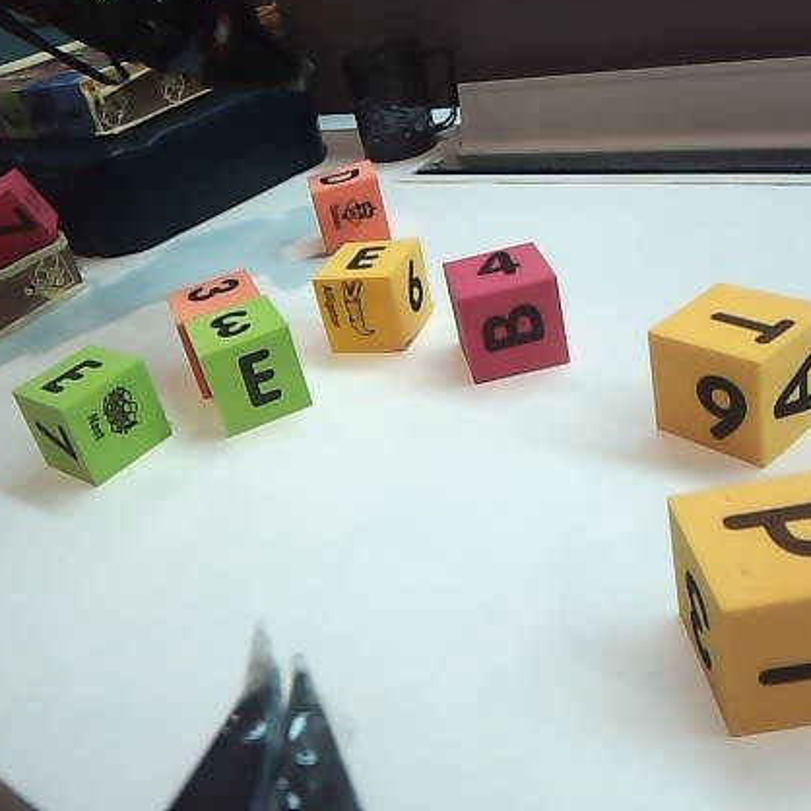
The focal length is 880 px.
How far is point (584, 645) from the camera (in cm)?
29.8
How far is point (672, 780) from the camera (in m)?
0.249
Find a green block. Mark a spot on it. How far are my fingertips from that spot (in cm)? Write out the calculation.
Where the fingertips would meet: pixel (281, 685), depth ≈ 9.6 cm
Green block: pixel (92, 412), depth ≈ 44.8 cm
Forward = object depth − fingertip depth = 44.8 − 9.6 = 35.2 cm
Right of the fingertips ≈ -12.9 cm
Down from the fingertips ≈ -0.2 cm
Distance = √(forward² + right² + down²) = √(35.2² + (-12.9)² + (-0.2)²) = 37.5 cm
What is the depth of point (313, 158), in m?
0.903
